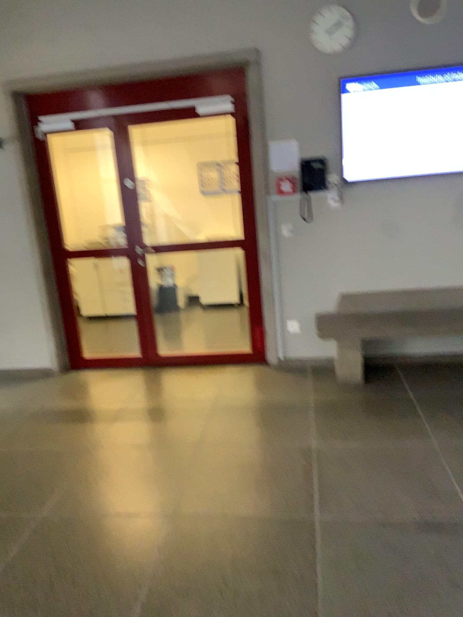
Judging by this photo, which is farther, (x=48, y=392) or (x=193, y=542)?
(x=48, y=392)

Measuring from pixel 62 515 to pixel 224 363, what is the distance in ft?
7.04

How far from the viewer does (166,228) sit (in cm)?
444

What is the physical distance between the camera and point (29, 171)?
4293 millimetres

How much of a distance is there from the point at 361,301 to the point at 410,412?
3.21ft

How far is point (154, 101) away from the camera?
4.04 m

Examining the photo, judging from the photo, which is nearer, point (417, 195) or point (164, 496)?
point (164, 496)

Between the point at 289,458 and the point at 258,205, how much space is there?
80.7 inches

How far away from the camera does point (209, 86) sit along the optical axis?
156 inches

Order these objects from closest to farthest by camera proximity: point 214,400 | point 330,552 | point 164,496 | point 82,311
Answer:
1. point 330,552
2. point 164,496
3. point 214,400
4. point 82,311

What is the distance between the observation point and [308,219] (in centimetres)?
404

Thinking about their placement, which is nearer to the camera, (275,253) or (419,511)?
(419,511)

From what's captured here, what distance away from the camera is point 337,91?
3.77 metres

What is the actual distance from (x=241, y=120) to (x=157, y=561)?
3.14m

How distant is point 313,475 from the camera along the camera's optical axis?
8.96ft

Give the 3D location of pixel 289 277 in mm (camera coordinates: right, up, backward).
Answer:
(477, 199, -4164)

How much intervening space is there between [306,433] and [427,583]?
1.27 m

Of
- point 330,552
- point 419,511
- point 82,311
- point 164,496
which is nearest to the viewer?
point 330,552

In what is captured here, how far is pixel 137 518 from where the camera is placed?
253 cm

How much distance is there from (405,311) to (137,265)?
7.27 feet

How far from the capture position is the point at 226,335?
183 inches

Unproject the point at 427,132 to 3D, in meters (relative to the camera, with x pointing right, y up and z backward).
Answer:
(1.41, 1.22, -3.70)

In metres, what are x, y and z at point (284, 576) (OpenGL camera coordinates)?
(0.22, -1.10, -2.06)
